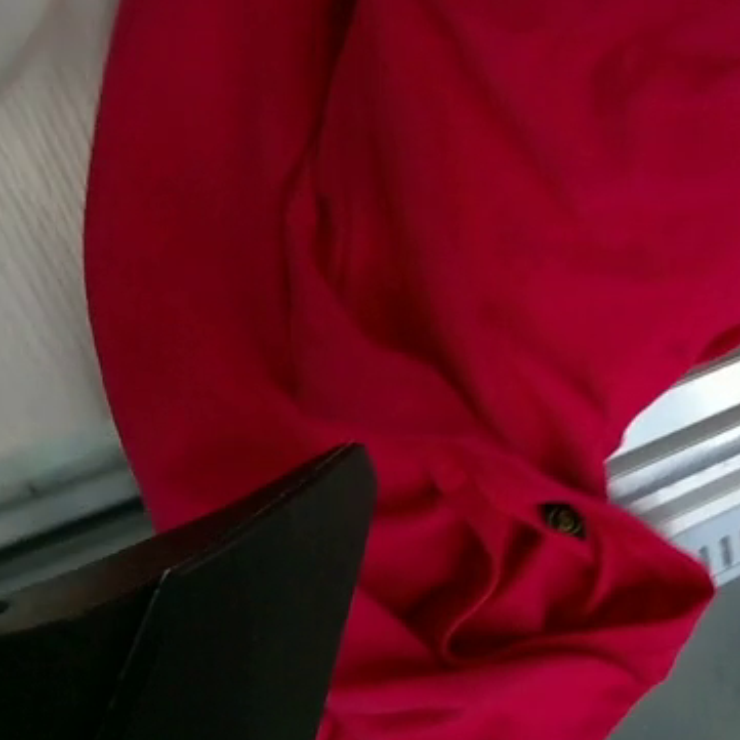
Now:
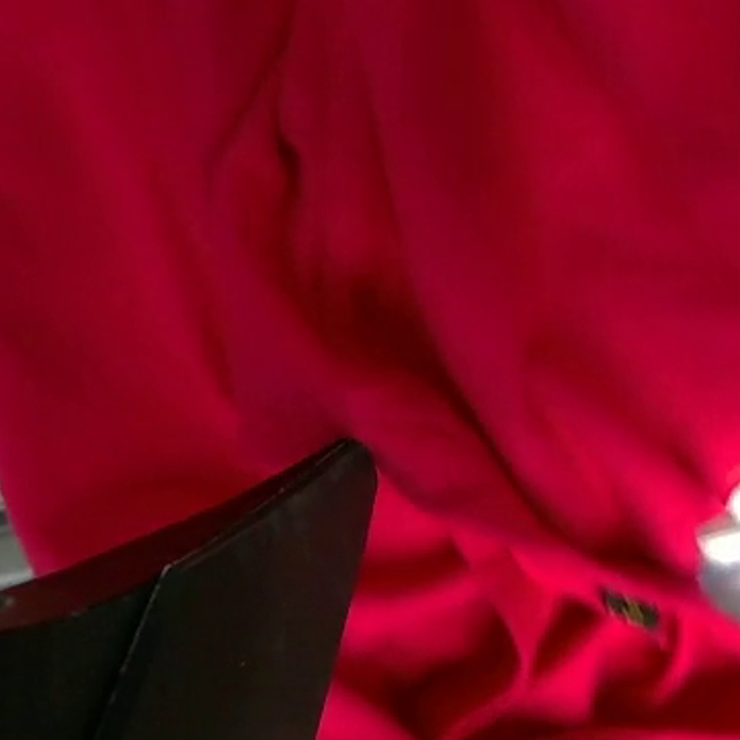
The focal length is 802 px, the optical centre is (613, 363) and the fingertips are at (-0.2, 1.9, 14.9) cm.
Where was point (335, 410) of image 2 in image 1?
[360, 372]
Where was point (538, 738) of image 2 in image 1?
[508, 646]
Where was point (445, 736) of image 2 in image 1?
[442, 641]
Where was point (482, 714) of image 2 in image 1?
[467, 621]
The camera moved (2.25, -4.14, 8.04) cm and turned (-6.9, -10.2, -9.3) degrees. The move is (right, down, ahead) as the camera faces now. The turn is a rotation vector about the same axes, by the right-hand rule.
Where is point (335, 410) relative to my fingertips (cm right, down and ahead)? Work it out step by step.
In image 1: (360, 372)
Lens distortion: small
With the camera's turn undone = (360, 372) rotated by (6.9, 10.2, 9.3) degrees = (518, 248)
Shift in x = 518 - 335 = 183 px
Pixels from centre = 518 - 613 = -95 px
Depth = (focal length * move right - pixels from centre * move ahead) / shift = (802 * 2.25 - (-95) * 8.04) / 183 = (1804.5 - (-763.8)) / 183 = 2568.3 / 183 = 14.0 cm
Right of the camera = (x - centre x) * depth / focal length = (335 - 613) * 14.0 / 802 = -4.9 cm
Down from the camera = (y - centre y) * depth / focal length = (410 - 363) * 14.0 / 802 = 0.8 cm
Offset = (right, down, depth) - fingertips = (-4.9, 0.8, 14.0) - (-0.2, 1.9, 14.9) = (-4.7, -1.1, -0.9) cm
If I closed now, would that point be between the fingertips? maybe
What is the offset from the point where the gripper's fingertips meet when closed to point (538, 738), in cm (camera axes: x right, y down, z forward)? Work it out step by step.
In image 1: (508, 646)
Lens distortion: small
With the camera's turn undone = (508, 646) rotated by (6.9, 10.2, 9.3) degrees = (617, 531)
Shift in y = 531 - 738 = -207 px
Pixels from centre = 531 - 363 = 168 px
Depth = (focal length * move down - pixels from centre * move ahead) / shift = (802 * (-4.14) - 168 * 8.04) / (-207) = (-3320.28 - 1350.72) / (-207) = -4671 / (-207) = 22.6 cm
Right of the camera: about -2.2 cm
Down from the camera: about 10.7 cm
Offset = (right, down, depth) - fingertips = (-2.2, 10.7, 22.6) - (-0.2, 1.9, 14.9) = (-2.0, 8.8, 7.7) cm
If I closed now, would that point be between the fingertips? no
